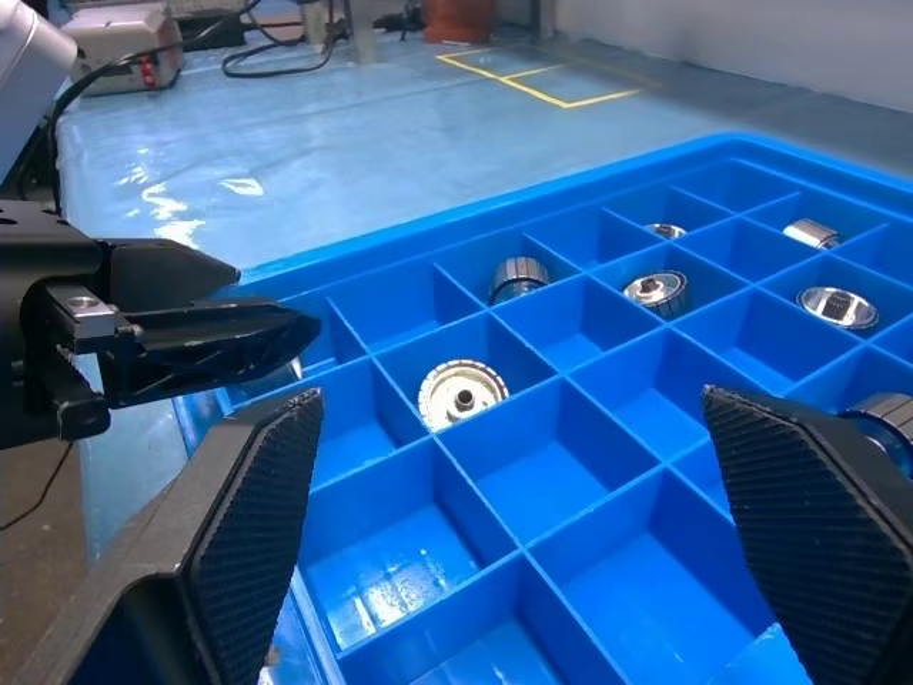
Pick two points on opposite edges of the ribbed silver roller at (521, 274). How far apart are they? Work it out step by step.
Physical size ≈ 2.8 cm
Edges: (492, 285), (544, 266)
Size in pixels = sqrt((544 - 492)^2 + (285 - 266)^2) = 55 px
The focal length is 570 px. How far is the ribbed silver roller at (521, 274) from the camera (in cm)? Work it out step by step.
Distance = focal length * physical size / size in pixels = 570 * 2.8 / 55 = 29.0 cm
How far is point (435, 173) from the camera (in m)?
0.528
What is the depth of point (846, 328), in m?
0.256
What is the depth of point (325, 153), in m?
0.579
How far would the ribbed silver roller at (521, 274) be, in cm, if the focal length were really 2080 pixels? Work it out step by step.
Distance = focal length * physical size / size in pixels = 2080 * 2.8 / 55 = 105.9 cm
